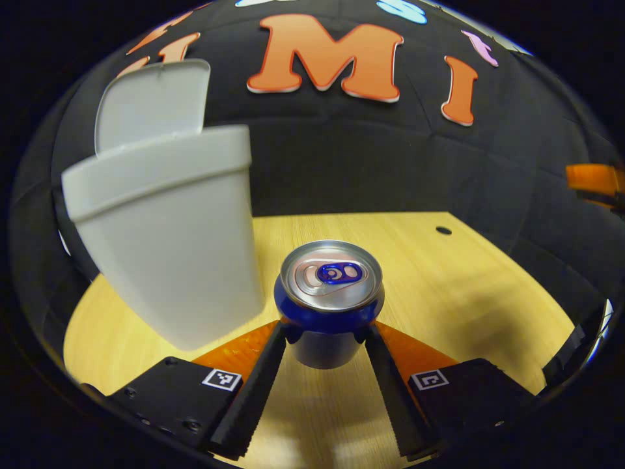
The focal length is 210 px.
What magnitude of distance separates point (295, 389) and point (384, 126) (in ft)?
2.111

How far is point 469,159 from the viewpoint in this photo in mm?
517

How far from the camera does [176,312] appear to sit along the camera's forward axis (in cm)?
20.0

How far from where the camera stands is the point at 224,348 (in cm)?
9.2

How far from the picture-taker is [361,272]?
0.106 meters

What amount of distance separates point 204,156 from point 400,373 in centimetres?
22.8

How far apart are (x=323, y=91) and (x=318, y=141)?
147mm

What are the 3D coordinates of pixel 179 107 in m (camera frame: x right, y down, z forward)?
(-0.234, -0.249, 0.239)

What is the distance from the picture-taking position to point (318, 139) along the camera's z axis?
466 mm

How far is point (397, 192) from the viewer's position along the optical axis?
0.612 meters

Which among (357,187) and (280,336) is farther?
(357,187)

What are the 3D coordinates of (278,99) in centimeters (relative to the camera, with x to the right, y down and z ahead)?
(-8.2, -34.4, 37.4)

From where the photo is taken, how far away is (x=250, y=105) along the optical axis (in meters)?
0.374

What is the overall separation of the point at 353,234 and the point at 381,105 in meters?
0.405

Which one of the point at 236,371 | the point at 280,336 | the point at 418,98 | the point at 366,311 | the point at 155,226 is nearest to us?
the point at 236,371

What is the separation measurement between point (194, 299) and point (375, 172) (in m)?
0.557

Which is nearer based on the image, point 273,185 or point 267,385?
point 267,385

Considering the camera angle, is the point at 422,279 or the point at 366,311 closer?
the point at 366,311

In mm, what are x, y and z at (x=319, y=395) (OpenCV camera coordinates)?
(5, 239, 194)

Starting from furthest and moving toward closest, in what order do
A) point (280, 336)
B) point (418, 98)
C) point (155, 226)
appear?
point (418, 98)
point (155, 226)
point (280, 336)

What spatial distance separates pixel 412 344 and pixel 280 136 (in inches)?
19.89

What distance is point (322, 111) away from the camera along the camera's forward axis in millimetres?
410

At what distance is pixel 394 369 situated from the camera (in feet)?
0.231
